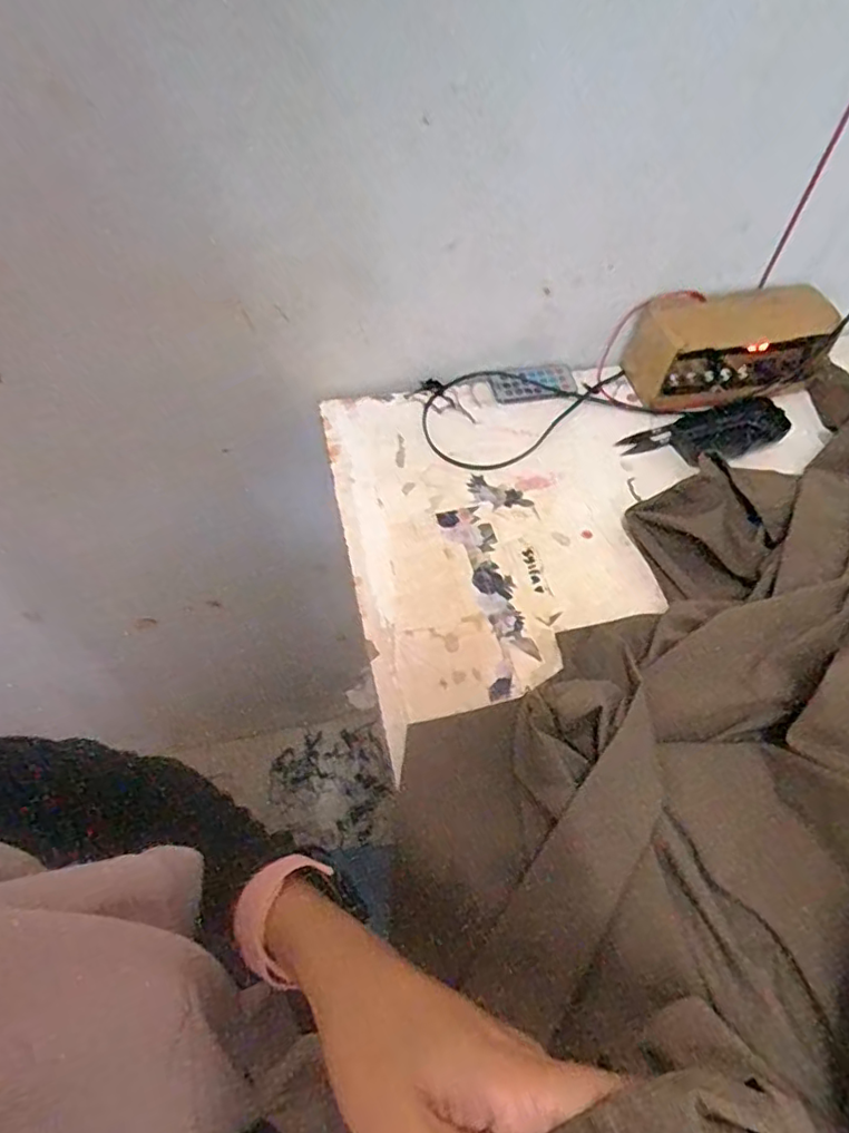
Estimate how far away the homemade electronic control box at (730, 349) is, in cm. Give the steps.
Edge pixels: (621, 352), (832, 334)
Actual span ~ 20.9 cm
Span in the image = sqrt((832 - 621)**2 + (352 - 334)**2) = 212 px
Focal length ~ 640 px
Distance from the camera = focal length * actual span / span in the image = 640 * 20.9 / 212 = 63.1 cm
